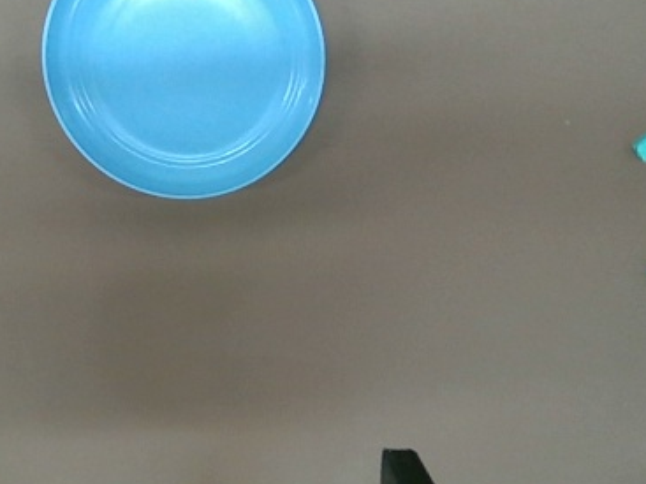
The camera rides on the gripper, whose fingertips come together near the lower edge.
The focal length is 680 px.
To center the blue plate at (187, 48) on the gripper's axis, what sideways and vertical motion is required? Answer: Left 1.8 centimeters and up 14.7 centimeters.
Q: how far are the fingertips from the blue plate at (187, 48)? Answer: 37.4 centimeters.
